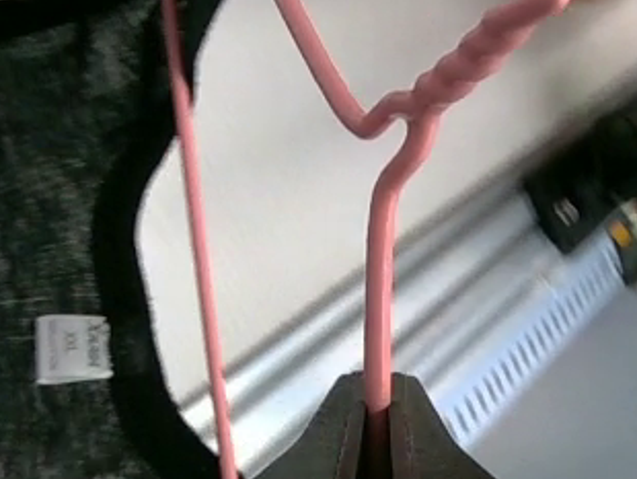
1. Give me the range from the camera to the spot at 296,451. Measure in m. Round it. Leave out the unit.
0.10
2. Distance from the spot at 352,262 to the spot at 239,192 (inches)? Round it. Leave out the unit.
3
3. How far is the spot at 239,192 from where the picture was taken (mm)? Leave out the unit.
409
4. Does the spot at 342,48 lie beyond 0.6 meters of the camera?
No.
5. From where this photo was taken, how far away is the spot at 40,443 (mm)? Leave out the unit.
335
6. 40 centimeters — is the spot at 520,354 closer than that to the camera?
No.
